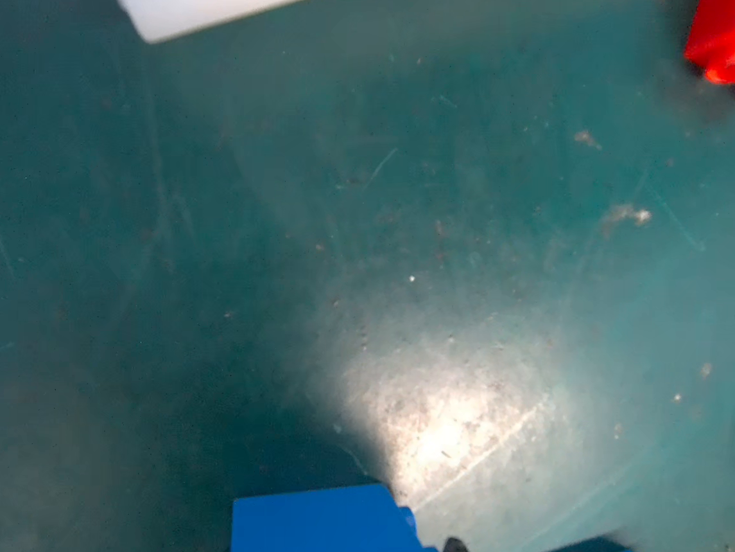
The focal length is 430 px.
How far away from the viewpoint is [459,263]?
0.11 metres

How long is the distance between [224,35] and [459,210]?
0.216 feet

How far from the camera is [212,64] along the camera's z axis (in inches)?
3.71

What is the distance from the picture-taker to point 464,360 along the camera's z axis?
113 mm

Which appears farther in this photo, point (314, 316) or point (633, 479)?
point (633, 479)

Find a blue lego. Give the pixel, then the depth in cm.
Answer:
[318, 530], 8.6 cm

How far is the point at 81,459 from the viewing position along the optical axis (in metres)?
0.09

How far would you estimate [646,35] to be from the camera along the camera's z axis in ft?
0.39

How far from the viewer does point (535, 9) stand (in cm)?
11.2

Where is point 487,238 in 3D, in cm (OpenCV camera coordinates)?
(3.0, -0.8, 11.3)

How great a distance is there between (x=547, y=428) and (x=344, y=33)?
4.26 inches

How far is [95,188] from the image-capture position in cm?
9.0

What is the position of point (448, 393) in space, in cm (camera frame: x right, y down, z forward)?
(2.1, 2.9, 11.3)

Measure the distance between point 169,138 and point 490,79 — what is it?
77mm

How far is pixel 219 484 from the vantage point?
9.9 cm

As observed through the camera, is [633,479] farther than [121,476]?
Yes

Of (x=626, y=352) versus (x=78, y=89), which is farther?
(x=626, y=352)

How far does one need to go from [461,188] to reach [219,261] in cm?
6.1
